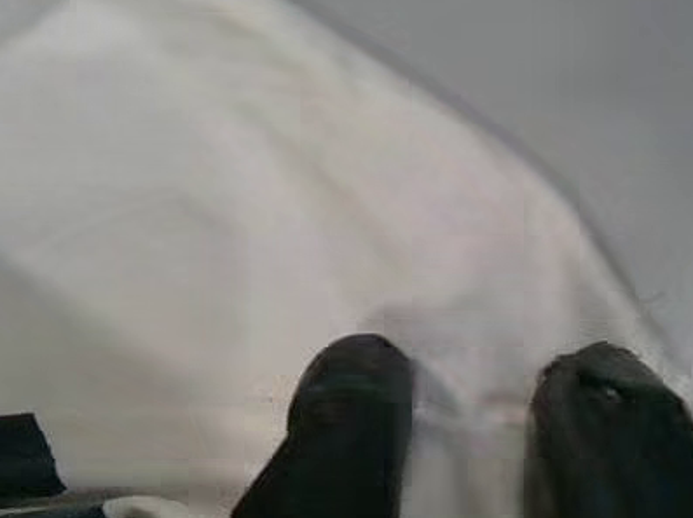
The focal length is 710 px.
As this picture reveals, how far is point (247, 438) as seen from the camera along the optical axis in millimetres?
115

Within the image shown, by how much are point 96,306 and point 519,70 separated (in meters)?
0.087

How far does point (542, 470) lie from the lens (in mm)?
98

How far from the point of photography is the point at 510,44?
0.395 feet

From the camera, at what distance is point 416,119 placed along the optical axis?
0.126 metres

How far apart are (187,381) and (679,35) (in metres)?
0.100

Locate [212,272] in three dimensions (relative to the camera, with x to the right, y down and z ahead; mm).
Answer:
(-24, 3, 134)

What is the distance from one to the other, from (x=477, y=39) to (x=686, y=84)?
0.115ft

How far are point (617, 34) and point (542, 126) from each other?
0.069 ft

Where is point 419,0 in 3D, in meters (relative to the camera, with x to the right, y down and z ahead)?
(0.013, -0.045, 0.127)

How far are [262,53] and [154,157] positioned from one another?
1.21 inches

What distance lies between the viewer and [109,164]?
15.5 cm

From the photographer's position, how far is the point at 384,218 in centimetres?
12.2

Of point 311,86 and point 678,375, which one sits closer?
point 678,375

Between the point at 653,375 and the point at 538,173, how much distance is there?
0.121 ft

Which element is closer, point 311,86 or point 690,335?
point 690,335

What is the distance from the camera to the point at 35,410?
0.132 m

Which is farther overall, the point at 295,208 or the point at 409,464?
the point at 295,208

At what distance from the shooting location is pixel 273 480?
7.5cm

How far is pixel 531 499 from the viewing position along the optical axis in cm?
9.4

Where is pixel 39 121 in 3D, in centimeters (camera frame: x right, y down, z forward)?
(-6.7, -3.0, 16.6)
